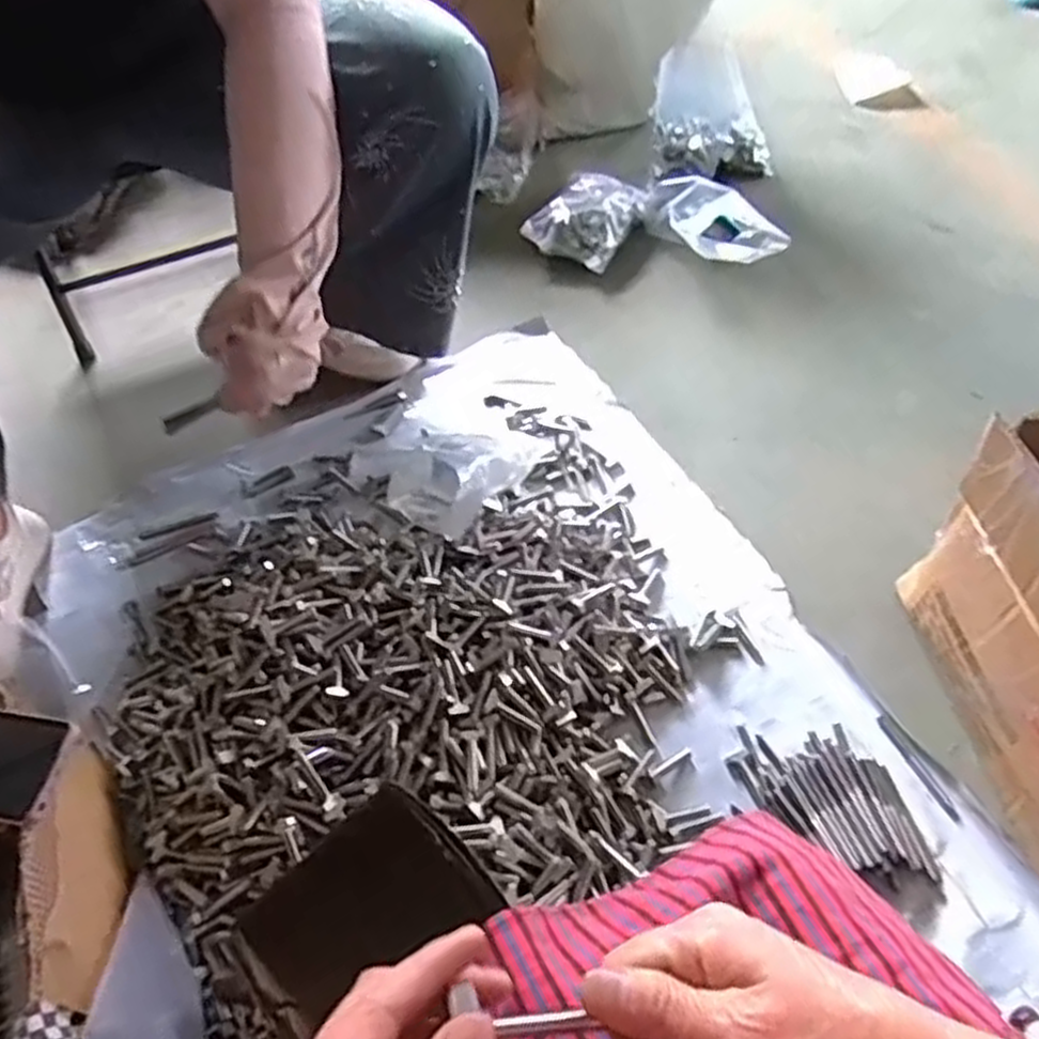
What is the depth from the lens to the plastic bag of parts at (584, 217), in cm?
125.0
